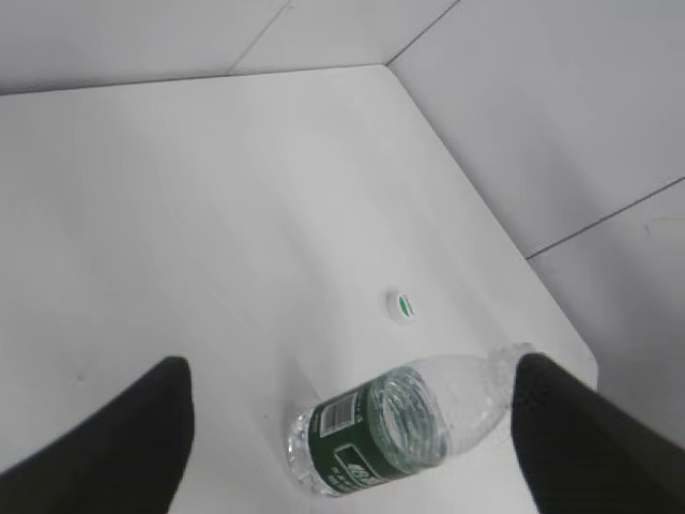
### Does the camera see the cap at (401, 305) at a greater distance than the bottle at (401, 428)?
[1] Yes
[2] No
1

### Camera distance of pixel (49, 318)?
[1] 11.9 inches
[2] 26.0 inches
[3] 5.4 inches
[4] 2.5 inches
1

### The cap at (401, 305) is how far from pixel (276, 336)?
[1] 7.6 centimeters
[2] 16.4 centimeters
2

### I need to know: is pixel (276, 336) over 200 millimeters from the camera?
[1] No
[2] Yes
2

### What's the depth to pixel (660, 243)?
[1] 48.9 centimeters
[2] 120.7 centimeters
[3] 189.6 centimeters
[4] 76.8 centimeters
4

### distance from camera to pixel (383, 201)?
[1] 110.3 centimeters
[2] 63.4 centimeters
2

